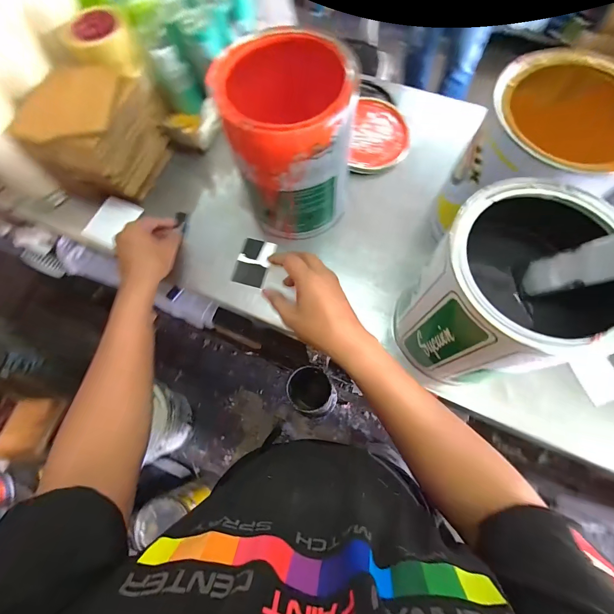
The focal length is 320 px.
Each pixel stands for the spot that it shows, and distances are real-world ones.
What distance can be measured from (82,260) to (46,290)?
2.615 feet

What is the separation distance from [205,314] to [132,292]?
407mm

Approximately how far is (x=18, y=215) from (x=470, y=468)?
2.652 ft

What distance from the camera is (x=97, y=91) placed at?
482 mm

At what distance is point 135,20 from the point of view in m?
0.48

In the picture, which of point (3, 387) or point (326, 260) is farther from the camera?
point (3, 387)

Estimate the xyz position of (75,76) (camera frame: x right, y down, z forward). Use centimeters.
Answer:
(-33.7, -33.5, 46.7)

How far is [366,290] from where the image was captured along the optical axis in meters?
0.49

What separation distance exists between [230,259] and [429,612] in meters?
0.45

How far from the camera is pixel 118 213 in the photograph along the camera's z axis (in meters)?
0.59

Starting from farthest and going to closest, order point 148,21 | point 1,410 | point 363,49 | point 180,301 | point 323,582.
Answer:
point 363,49 > point 1,410 > point 180,301 > point 148,21 > point 323,582

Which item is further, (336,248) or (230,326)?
(230,326)

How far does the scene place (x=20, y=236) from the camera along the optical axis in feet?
2.51

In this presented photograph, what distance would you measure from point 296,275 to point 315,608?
0.898 ft

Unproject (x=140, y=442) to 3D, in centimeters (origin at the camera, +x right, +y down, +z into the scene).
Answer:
(-19.6, 16.0, 37.8)

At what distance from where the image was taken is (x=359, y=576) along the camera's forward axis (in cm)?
19.8

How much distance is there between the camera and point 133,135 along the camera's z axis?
1.621 ft

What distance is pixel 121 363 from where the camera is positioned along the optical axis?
38.1cm

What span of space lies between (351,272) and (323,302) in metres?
0.18

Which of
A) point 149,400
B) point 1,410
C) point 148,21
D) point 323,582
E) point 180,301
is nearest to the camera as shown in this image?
point 323,582

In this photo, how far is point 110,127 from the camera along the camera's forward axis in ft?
1.50

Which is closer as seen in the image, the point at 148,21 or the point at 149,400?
the point at 149,400

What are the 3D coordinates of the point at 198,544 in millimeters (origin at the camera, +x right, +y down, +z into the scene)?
(-77, 167, 226)
